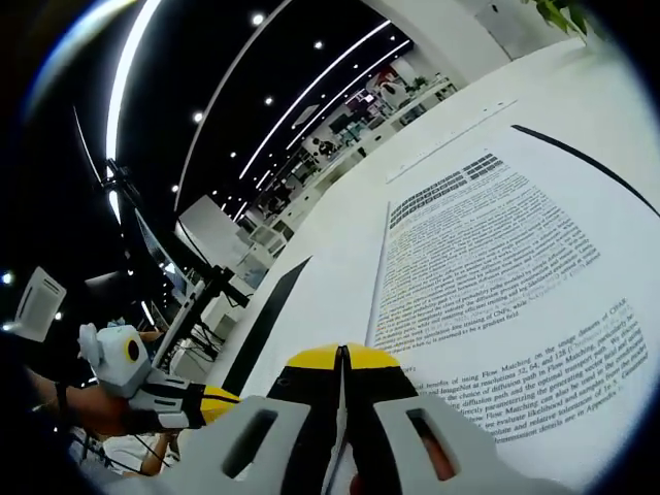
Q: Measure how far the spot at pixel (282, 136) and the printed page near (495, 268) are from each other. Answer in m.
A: 6.171 m.
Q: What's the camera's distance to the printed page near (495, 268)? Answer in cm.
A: 8.9 cm.
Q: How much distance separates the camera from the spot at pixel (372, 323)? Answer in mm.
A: 135 mm.
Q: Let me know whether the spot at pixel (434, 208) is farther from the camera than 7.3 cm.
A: Yes.
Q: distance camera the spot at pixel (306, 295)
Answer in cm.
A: 26.7 cm.
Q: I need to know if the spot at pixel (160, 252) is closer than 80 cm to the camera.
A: Yes.
